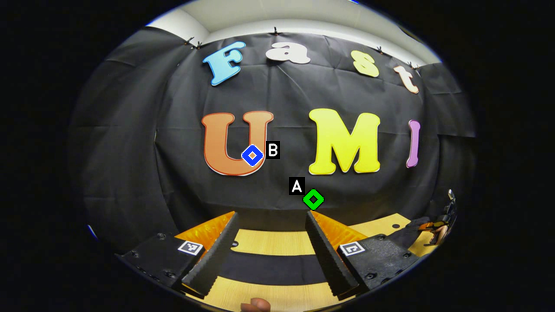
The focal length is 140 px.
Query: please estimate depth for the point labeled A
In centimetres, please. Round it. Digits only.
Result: 53
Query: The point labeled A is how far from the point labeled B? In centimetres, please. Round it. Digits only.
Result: 31
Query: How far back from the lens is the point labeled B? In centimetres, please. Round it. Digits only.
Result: 51
